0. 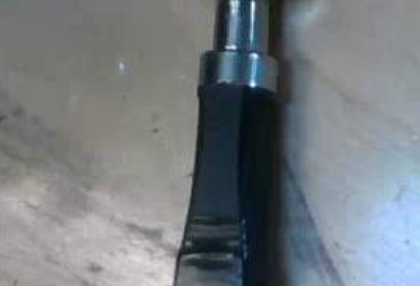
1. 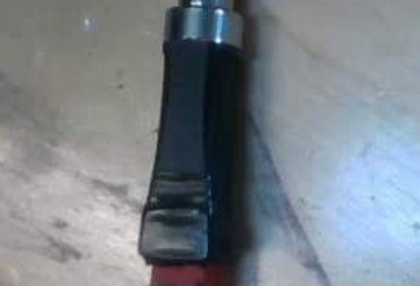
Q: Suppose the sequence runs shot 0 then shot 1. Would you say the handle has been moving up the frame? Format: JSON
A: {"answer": "yes"}
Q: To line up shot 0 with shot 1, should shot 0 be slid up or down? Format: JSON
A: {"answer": "up"}
